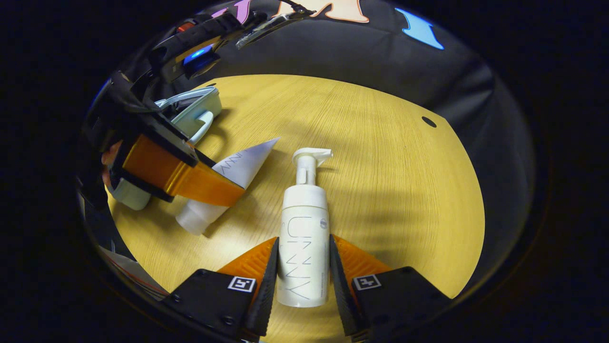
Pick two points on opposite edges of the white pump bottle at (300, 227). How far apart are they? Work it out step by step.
True size: about 4.2 cm
Endpoints: (280, 226), (329, 229)
Apparent size = sqrt((329 - 280)^2 + (229 - 226)^2) = 49 px
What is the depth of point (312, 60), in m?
0.441
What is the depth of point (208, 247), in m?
0.131
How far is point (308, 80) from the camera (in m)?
0.449
